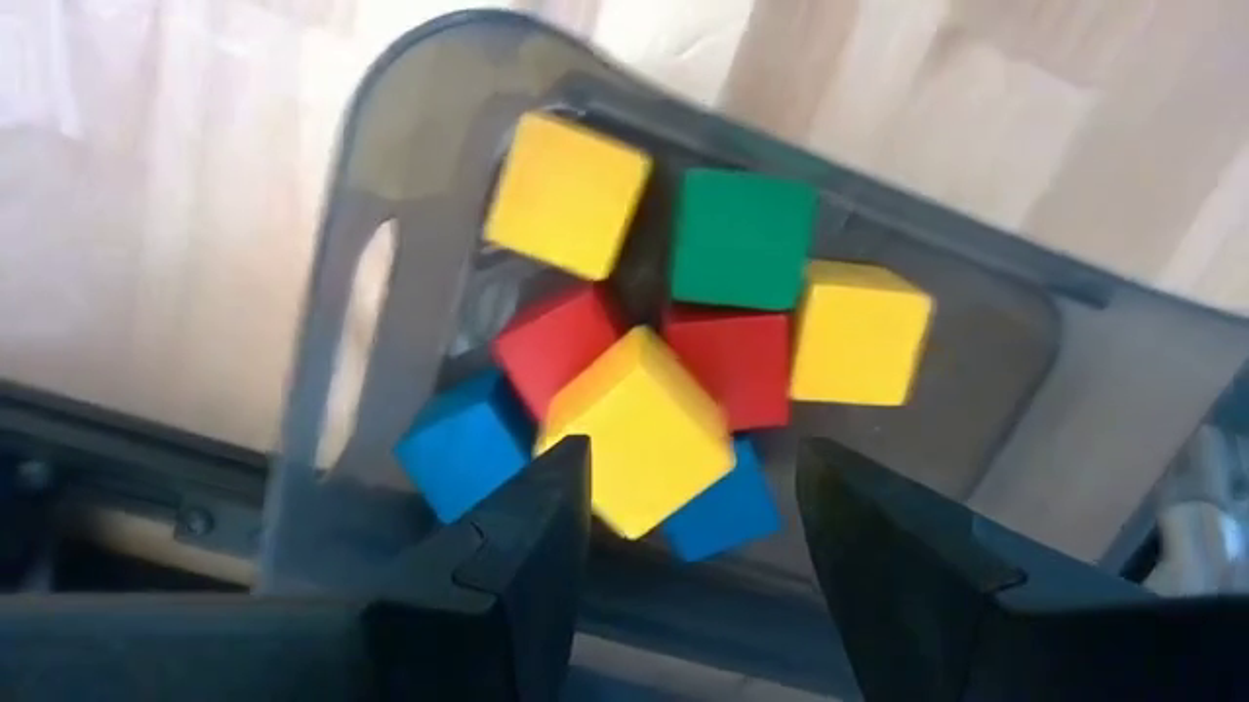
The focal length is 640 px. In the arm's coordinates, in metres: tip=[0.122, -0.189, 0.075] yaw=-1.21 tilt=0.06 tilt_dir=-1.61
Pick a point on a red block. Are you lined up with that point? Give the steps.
Red block: pixel (730, 342)
Spot straight below the gripper: (668, 394)
Gap right in the picture ≈ 0.016 m
Gap up in the picture ≈ 0.006 m
Picture right, in the arm's axes = (cos(yaw), sin(yaw)) = (cos(-1.21), sin(-1.21)) = (0.353, -0.936)
Picture up, in the arm's axes = (-sin(yaw), cos(yaw)) = (0.936, 0.353)
Move = gap right × picture right + gap up × picture up = 0.016 × (0.353, -0.936) + 0.006 × (0.936, 0.353) = (0.011, -0.013) m
Goal = tip + move = (0.122, -0.189) + (0.011, -0.013) = (0.133, -0.202) m
Length of the move = √(0.011² + (-0.013)²) = 0.017 m
Lined up (within 0.02 m)? 0.017 < 0.02, so yes
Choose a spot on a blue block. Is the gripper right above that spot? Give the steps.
Blue block: pixel (726, 517)
Spot straight below the gripper: (668, 394)
Gap right in the picture ≈ 0.019 m
Gap up in the picture ≈ -0.047 m
Picture right, in the arm's axes = (cos(yaw), sin(yaw)) = (cos(-1.21), sin(-1.21)) = (0.353, -0.936)
Picture up, in the arm's axes = (-sin(yaw), cos(yaw)) = (0.936, 0.353)
Move = gap right × picture right + gap up × picture up = 0.019 × (0.353, -0.936) + (-0.047) × (0.936, 0.353) = (-0.037, -0.034) m
Goal = tip + move = (0.122, -0.189) + (-0.037, -0.034) = (0.085, -0.223) m
Length of the move = √((-0.037)² + (-0.034)²) = 0.050 m
Lined up (within 0.02 m)? 0.050 ≥ 0.02, so no
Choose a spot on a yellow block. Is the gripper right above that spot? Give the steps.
Yellow block: pixel (574, 174)
Spot straight below the gripper: (668, 394)
Gap right in the picture ≈ -0.019 m
Gap up in the picture ≈ 0.045 m
Picture right, in the arm's axes = (cos(yaw), sin(yaw)) = (cos(-1.21), sin(-1.21)) = (0.353, -0.936)
Picture up, in the arm's axes = (-sin(yaw), cos(yaw)) = (0.936, 0.353)
Move = gap right × picture right + gap up × picture up = -0.019 × (0.353, -0.936) + 0.045 × (0.936, 0.353) = (0.035, 0.034) m
Goal = tip + move = (0.122, -0.189) + (0.035, 0.034) = (0.157, -0.155) m
Length of the move = √(0.035² + 0.034²) = 0.049 m
Lined up (within 0.02 m)? 0.049 ≥ 0.02, so no
